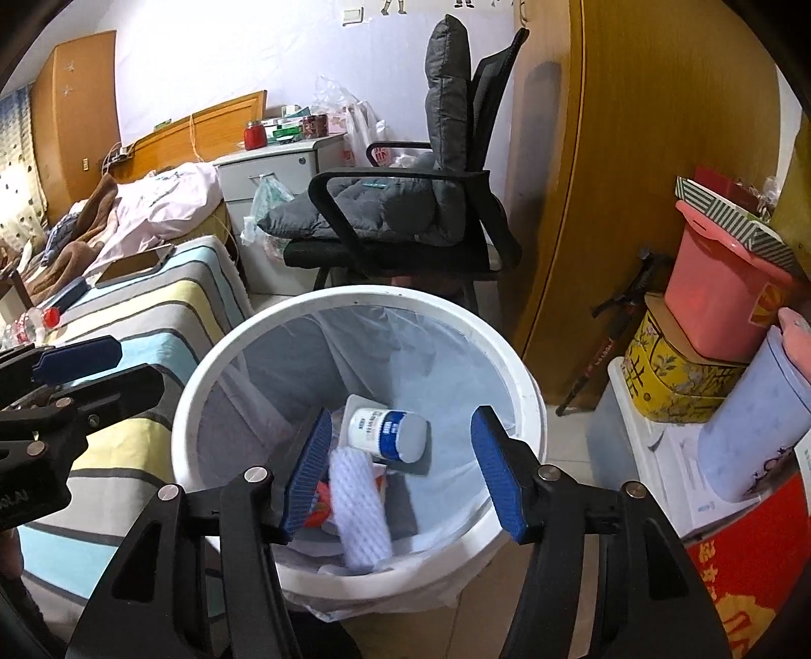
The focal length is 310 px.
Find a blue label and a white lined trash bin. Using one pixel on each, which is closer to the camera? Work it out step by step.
Blue label: pixel (390, 429), depth ≈ 25.2 cm
White lined trash bin: pixel (404, 349), depth ≈ 28.5 cm
Depths: 25.2 < 28.5
Answer: blue label
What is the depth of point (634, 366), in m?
0.48
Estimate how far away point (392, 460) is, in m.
0.28
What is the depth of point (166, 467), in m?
0.16
